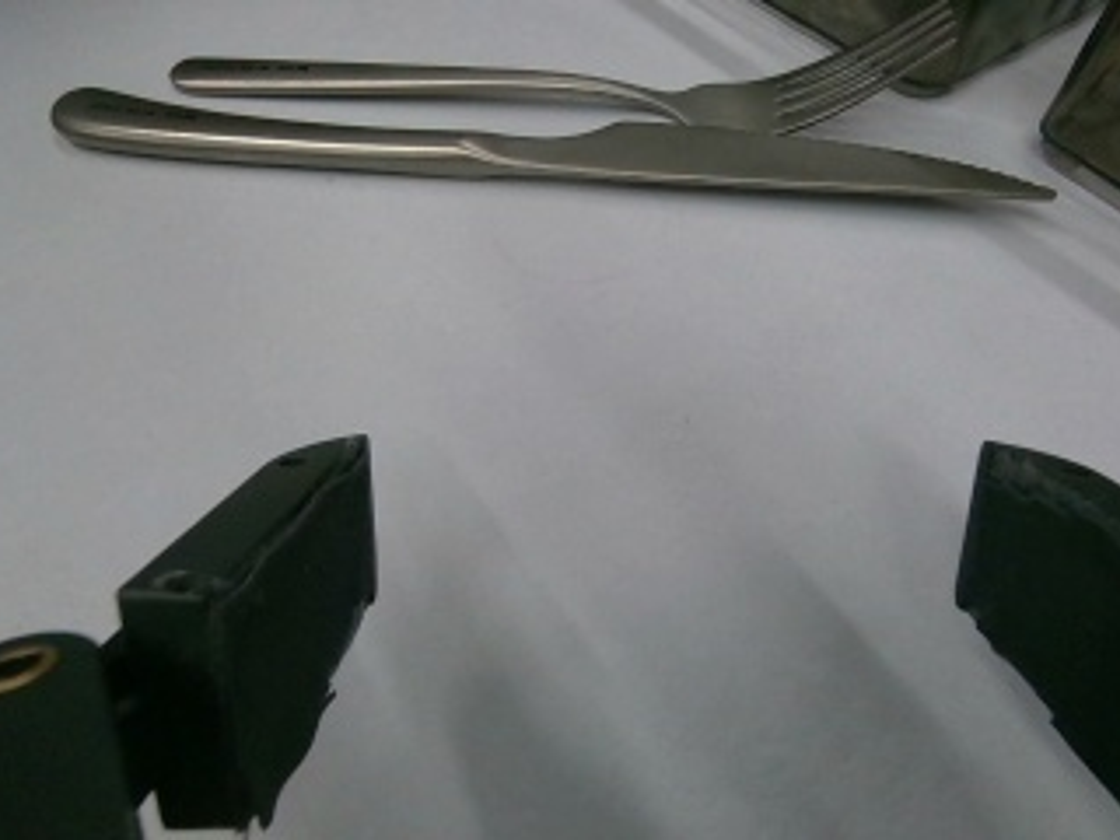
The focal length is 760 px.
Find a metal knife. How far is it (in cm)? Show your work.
Location: (631, 152)
Edges: (53, 119), (1021, 179)
Size in the image = sqrt((1021 - 53)^2 + (179 - 119)^2) = 970 px
Real size: about 22.3 cm
Distance from the camera = focal length * real size / size in the image = 760 * 22.3 / 970 = 17.5 cm
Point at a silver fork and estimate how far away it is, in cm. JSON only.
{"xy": [778, 103], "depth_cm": 18.2}
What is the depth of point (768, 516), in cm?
12.4
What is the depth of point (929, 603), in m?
0.115
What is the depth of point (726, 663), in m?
0.111
